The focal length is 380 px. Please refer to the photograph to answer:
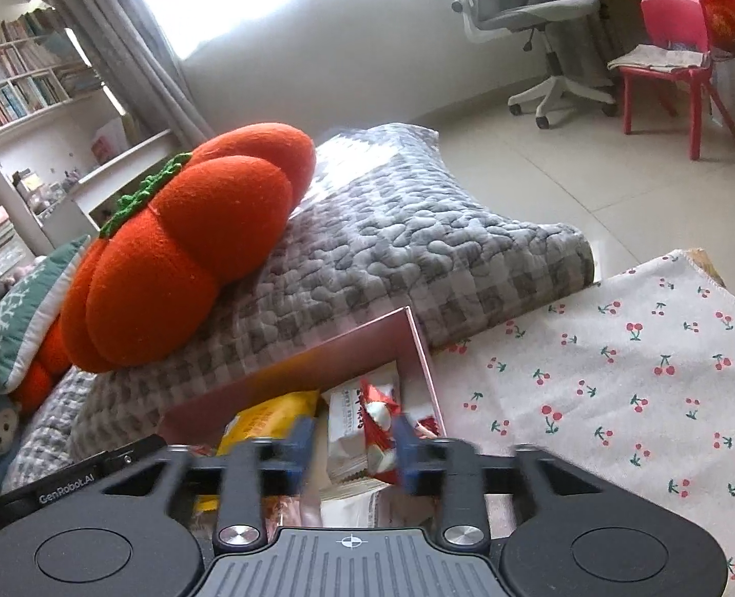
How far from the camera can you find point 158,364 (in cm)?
34.2

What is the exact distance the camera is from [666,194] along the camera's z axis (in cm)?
74.0

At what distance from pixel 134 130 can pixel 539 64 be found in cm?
224.0

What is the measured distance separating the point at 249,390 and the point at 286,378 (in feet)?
0.117

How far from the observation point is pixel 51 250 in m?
1.116

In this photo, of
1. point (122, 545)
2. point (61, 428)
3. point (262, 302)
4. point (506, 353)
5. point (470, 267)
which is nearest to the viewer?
point (122, 545)

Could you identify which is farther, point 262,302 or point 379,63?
point 379,63

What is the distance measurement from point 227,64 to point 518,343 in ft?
6.701

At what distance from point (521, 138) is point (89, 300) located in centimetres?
151.2

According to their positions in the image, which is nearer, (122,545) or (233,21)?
(122,545)

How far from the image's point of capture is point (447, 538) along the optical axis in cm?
5.4

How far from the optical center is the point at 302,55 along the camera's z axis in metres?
1.651

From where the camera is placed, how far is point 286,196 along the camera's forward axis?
333 millimetres

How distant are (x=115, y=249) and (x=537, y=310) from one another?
35.8 centimetres

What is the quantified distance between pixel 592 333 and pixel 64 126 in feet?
7.554

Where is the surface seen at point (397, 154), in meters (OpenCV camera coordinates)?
(0.040, -0.189, 0.475)

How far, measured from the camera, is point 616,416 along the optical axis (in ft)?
0.583

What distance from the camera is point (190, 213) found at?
286 mm

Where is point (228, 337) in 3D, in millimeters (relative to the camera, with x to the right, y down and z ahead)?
(-123, 33, 323)

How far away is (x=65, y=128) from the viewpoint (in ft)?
4.617

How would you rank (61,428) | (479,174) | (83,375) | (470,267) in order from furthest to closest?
1. (479,174)
2. (83,375)
3. (61,428)
4. (470,267)

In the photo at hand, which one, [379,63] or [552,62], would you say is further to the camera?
[379,63]

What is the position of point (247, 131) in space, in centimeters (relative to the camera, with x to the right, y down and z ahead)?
(-12.3, -17.8, 36.1)
